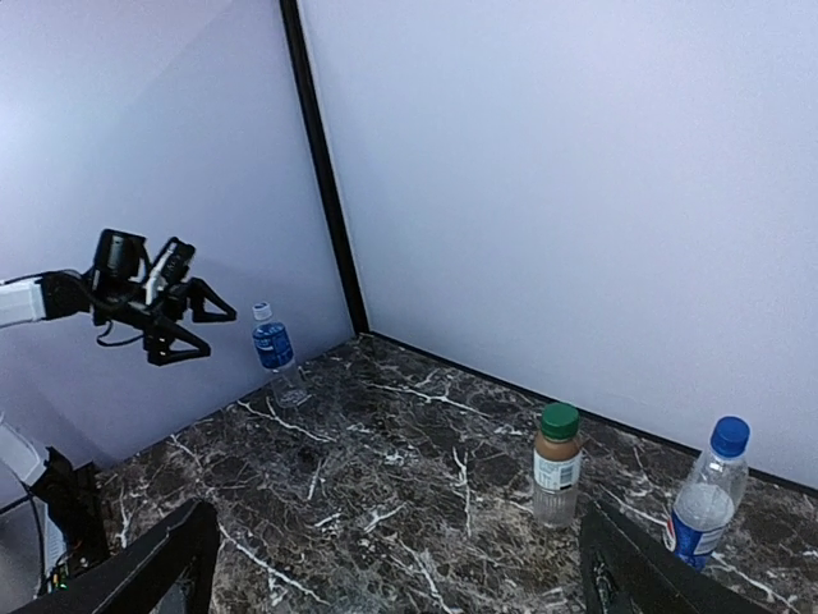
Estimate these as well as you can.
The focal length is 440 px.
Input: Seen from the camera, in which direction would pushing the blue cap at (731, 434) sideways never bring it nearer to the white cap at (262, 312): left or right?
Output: right
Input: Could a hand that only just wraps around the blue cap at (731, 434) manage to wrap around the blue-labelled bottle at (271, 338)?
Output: no
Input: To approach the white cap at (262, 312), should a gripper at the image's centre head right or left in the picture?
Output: left
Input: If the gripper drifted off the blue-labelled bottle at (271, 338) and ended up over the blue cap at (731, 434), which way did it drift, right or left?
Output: right
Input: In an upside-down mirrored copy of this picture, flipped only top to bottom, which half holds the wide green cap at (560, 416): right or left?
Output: right
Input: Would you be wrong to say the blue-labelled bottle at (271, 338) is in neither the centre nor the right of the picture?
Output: no
